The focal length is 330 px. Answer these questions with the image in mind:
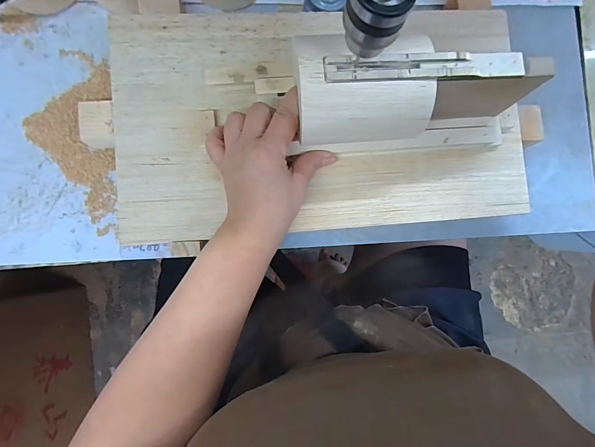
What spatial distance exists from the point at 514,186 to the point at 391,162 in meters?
0.126

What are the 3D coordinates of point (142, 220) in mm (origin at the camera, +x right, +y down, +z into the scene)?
(-135, -3, 303)

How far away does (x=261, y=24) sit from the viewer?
327mm

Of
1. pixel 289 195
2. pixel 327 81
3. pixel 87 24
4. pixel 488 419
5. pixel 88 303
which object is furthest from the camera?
pixel 88 303

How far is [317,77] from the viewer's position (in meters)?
0.231

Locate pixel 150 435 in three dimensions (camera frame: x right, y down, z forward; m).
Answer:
(-0.090, 0.130, 0.208)

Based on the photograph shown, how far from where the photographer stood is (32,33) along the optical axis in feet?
1.159

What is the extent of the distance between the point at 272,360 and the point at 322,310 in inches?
2.83

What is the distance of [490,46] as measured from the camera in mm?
326

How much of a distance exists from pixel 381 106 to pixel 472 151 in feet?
0.434

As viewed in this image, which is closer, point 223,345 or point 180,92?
point 223,345

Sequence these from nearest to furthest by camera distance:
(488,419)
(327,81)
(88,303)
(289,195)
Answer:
(488,419) → (327,81) → (289,195) → (88,303)

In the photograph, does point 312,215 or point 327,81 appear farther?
point 312,215

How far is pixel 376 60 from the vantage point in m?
0.236

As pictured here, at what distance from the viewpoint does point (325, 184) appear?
1.031ft

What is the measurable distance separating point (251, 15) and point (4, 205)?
294 mm

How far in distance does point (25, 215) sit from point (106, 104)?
132 mm

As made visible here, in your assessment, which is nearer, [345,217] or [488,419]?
[488,419]

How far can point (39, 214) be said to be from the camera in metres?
0.334

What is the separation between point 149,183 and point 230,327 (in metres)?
0.151

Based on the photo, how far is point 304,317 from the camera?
36.4 cm

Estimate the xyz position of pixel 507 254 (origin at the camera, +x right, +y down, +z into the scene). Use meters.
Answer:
(0.696, 0.104, 1.048)

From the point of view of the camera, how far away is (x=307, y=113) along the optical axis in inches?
9.43
